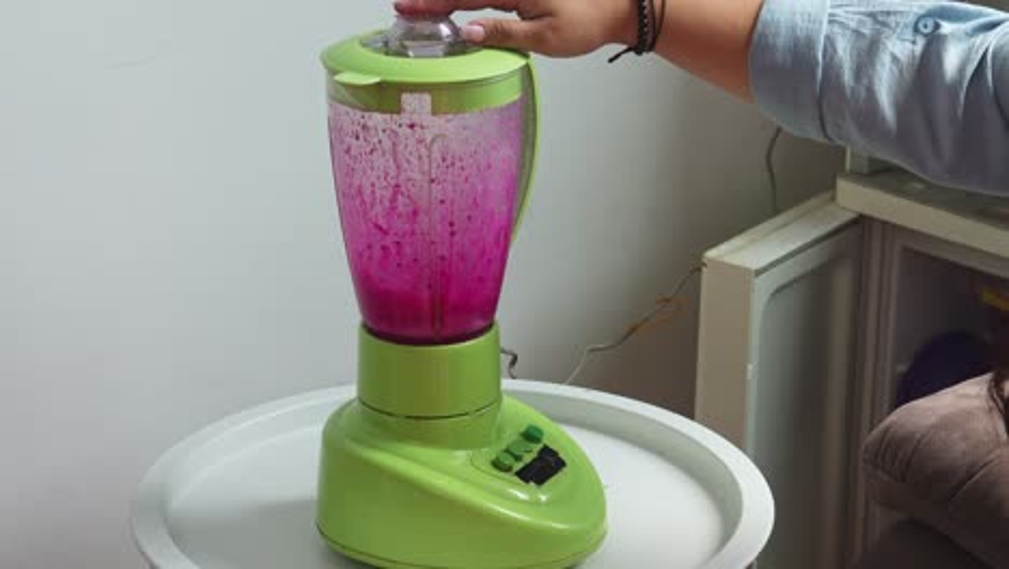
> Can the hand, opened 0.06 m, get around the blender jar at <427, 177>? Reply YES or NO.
NO.
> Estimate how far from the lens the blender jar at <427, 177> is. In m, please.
1.71
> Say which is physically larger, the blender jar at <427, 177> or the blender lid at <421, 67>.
blender jar
